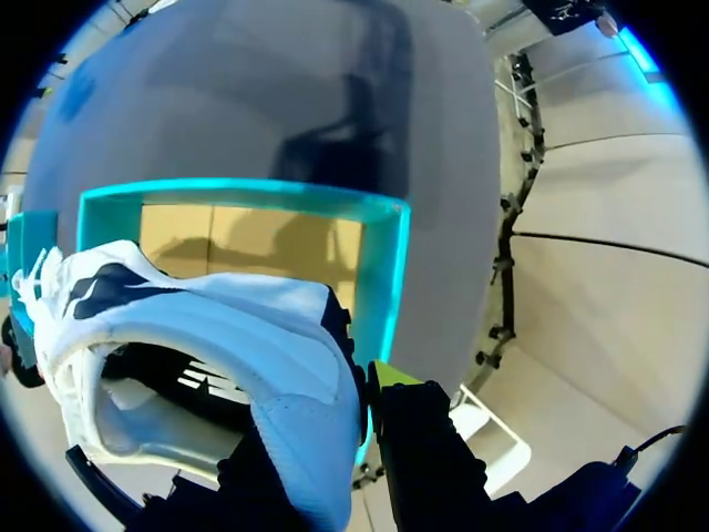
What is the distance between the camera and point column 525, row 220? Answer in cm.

103 centimeters

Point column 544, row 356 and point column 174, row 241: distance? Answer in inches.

63 inches

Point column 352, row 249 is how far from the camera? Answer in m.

0.31 meters

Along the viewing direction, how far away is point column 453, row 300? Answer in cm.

36 centimeters

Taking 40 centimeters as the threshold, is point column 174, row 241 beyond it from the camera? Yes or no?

no

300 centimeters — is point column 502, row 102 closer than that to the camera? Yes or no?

yes

